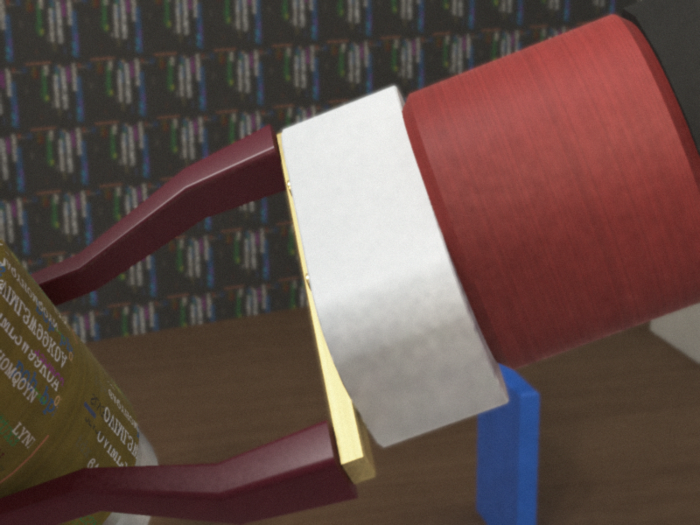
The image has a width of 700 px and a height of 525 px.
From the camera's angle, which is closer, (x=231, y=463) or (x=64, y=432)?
(x=231, y=463)

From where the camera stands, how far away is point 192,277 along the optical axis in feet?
11.894

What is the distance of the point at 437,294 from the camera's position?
285 millimetres

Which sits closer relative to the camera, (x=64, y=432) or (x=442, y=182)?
(x=442, y=182)

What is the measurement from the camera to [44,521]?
31.1 cm

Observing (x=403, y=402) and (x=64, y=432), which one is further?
(x=64, y=432)

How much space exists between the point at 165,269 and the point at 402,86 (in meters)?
0.850

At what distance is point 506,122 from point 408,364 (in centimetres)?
5.8

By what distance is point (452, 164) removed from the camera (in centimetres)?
29.2

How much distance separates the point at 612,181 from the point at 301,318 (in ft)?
11.255

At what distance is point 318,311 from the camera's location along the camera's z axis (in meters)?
0.290

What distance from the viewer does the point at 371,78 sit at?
12.173ft

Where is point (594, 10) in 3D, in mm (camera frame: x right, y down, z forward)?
(737, -761, 3981)

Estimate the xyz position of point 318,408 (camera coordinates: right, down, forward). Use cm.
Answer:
(-7.3, 34.0, 308.5)

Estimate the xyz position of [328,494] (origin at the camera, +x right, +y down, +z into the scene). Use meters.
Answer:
(-0.005, 0.051, 0.289)

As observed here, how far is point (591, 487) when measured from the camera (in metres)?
2.673

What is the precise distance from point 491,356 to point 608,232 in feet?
0.133

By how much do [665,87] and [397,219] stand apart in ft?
0.215

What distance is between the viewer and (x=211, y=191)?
14.37 inches

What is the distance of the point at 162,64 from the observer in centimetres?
343.4
